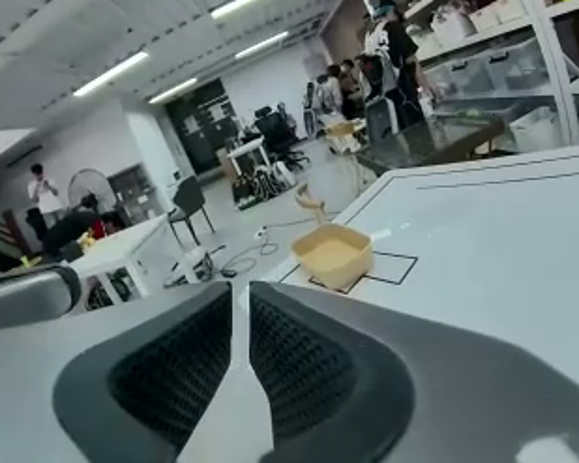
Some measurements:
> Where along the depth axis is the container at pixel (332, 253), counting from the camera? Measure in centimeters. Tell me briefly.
The container at pixel (332, 253) is at a depth of 62.3 cm.
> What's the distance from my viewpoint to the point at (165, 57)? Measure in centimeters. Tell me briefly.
The camera is separated from the point at (165, 57) by 404.5 cm.
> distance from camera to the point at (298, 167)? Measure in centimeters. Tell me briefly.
Along the camera's viewing axis, the point at (298, 167) is 492.6 cm out.
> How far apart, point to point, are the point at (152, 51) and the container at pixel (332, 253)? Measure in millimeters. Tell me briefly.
Between the point at (152, 51) and the container at pixel (332, 253), the distance is 4658 mm.
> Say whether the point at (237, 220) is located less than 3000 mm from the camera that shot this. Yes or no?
no
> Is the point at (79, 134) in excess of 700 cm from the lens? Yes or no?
no
